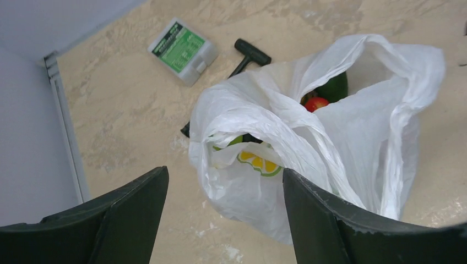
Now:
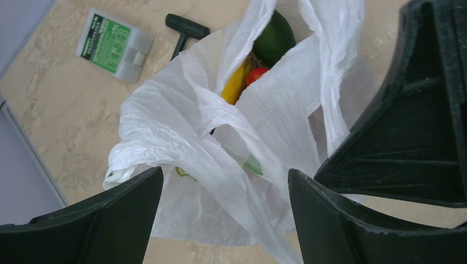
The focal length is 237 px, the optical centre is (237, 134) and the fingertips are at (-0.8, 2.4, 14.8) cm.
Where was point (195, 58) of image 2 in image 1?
[269, 76]
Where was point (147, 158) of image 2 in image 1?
[255, 128]
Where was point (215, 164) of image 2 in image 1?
[306, 149]
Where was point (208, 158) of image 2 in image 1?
[302, 143]
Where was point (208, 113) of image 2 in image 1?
[291, 115]
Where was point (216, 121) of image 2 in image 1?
[300, 121]
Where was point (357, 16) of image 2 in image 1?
[437, 76]
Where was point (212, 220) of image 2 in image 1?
[267, 206]
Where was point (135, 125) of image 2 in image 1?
[239, 104]
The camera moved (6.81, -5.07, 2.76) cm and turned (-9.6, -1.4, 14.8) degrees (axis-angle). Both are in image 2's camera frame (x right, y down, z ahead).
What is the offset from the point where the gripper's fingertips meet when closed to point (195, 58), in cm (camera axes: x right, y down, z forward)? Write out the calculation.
Match in image 1: (269, 76)
Lens distortion: small
With the camera's turn undone = (269, 76) rotated by (9.6, 1.4, -14.8) degrees = (255, 24)
Disparity in x = 255 − 195 = 60 px
Pixels from centre = 255 − 237 = 18 px
Depth = (focal length × move right − pixels from centre × move ahead) ÷ disparity = (237 × 6.81 − 18 × 2.76) ÷ 60 = (1613.97 − 49.68) ÷ 60 = 1564.29 ÷ 60 = 26.1 cm
Right of the camera = (x − centre x) × depth ÷ focal length = (195 − 237) × 26.1 ÷ 237 = -4.6 cm
Down from the camera = (y − centre y) × depth ÷ focal length = (58 − 134) × 26.1 ÷ 237 = -8.4 cm
From the fingertips = (right, down, depth) − fingertips = (-4.6, -8.4, 26.1) − (-0.8, 2.4, 14.8) = (-3.8, -10.8, 11.3) cm
Between the fingers? no
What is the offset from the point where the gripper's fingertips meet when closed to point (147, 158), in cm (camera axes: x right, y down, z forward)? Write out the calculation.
Match in image 1: (255, 128)
Lens distortion: small
With the camera's turn undone = (255, 128) rotated by (9.6, 1.4, -14.8) degrees = (254, 83)
Disparity in x = 254 − 147 = 107 px
Pixels from centre = 254 − 237 = 17 px
Depth = (focal length × move right − pixels from centre × move ahead) ÷ disparity = (237 × 6.81 − 17 × 2.76) ÷ 107 = (1613.97 − 46.92) ÷ 107 = 1567.05 ÷ 107 = 14.6 cm
Right of the camera = (x − centre x) × depth ÷ focal length = (147 − 237) × 14.6 ÷ 237 = -5.5 cm
Down from the camera = (y − centre y) × depth ÷ focal length = (158 − 134) × 14.6 ÷ 237 = 1.5 cm
From the fingertips = (right, down, depth) − fingertips = (-5.5, 1.5, 14.6) − (-0.8, 2.4, 14.8) = (-4.7, -0.9, -0.2) cm
Between the fingers? maybe
